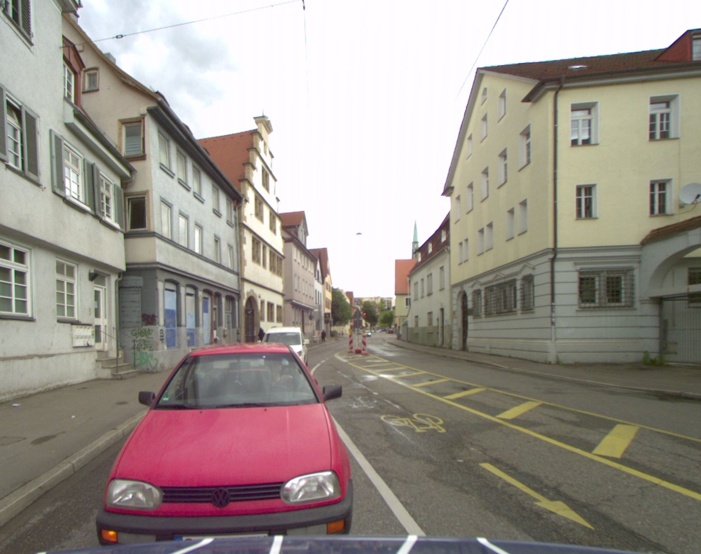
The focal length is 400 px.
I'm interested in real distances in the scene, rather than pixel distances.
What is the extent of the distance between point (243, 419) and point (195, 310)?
592 inches

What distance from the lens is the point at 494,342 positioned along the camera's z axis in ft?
72.5

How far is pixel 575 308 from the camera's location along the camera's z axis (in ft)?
56.9

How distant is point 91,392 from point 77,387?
0.83m

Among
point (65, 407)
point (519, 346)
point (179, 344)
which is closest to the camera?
point (65, 407)

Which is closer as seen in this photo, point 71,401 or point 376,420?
point 376,420

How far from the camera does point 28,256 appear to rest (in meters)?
8.08

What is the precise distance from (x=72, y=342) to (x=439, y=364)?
15.0 metres

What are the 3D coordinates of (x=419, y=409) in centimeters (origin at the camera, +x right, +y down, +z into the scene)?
(134, 275, 824)

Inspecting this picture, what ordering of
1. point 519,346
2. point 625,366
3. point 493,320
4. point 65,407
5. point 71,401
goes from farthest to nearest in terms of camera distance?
point 493,320 > point 519,346 > point 625,366 > point 71,401 > point 65,407

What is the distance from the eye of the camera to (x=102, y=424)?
590 cm

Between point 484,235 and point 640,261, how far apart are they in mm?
7982

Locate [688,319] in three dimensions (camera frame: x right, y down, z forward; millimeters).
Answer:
(12395, 1799, 17465)

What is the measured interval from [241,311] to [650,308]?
732 inches

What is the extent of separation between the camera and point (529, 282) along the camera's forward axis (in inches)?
761

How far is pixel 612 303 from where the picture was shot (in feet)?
62.4

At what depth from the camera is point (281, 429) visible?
117 inches

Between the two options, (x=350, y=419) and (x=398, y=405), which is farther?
(x=398, y=405)

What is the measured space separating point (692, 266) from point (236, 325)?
20.2 m

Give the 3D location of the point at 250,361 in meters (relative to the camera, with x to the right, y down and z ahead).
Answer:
(-1.05, 0.86, 3.88)

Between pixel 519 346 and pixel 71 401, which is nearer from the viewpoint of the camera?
pixel 71 401

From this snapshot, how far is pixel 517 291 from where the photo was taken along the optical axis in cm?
2099

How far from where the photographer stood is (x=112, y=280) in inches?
480
